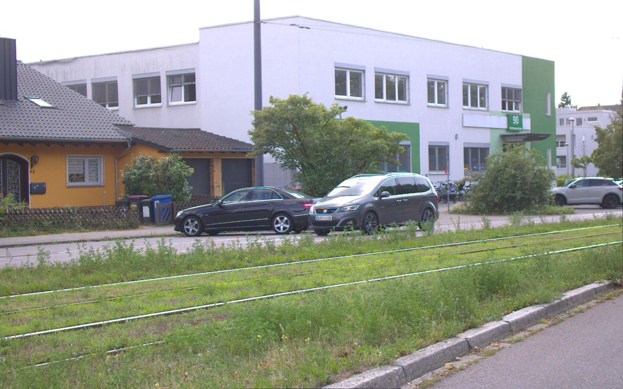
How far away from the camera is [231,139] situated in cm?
5088

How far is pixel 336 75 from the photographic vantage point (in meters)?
55.0

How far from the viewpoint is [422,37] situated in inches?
2418

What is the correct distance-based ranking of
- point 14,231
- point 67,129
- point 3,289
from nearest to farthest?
point 3,289 < point 14,231 < point 67,129

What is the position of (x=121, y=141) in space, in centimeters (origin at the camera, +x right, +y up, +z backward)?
(-778, 204, -4604)

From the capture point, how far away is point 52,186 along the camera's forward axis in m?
44.3

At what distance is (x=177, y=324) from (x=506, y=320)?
11.4 ft

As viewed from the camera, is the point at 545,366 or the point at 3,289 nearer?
the point at 545,366

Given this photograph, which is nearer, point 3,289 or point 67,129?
point 3,289

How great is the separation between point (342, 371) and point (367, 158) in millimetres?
31044

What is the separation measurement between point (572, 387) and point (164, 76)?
5279cm

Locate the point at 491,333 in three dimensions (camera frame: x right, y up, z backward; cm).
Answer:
(155, -120, -946)

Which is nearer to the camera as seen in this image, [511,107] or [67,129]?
[67,129]

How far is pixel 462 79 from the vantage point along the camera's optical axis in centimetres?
6495

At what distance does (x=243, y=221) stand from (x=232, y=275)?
16.5 m

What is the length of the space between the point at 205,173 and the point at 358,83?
1220cm

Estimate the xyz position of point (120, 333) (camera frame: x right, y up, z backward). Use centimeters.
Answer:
(-183, -138, -1079)

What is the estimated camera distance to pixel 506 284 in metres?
12.0

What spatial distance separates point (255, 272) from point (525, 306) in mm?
7244

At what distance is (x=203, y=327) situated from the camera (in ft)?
36.4

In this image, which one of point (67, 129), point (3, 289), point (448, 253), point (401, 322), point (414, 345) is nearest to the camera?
point (414, 345)

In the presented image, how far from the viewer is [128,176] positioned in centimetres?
4767

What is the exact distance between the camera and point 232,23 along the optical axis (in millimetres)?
55906
